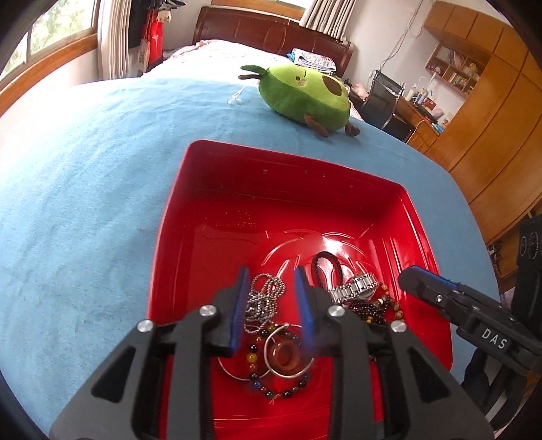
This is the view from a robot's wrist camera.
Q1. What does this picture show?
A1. A black gripper reaches into a red box holding bracelets and other jewellery, set on a blue cloth in a bedroom.

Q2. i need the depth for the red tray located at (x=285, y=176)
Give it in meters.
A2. 0.205

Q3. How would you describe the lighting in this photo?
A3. Bright indoor daylight

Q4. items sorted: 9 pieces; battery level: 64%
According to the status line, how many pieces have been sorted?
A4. 9 pieces have been sorted.

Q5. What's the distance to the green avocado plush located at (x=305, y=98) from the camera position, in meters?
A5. 0.305

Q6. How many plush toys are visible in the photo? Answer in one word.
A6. One

